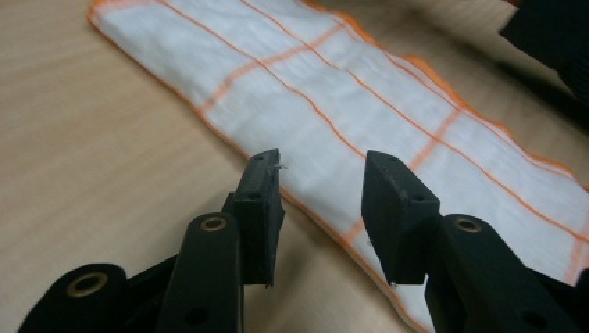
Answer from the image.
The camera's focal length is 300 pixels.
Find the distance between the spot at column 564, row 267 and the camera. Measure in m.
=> 0.142 m
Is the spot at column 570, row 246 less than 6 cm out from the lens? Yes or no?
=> no
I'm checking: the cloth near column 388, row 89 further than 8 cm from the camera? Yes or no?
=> yes
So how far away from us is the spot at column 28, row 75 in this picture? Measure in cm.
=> 15.1 cm
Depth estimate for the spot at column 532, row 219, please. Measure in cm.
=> 15.2 cm
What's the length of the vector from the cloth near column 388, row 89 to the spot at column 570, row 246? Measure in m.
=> 0.121 m
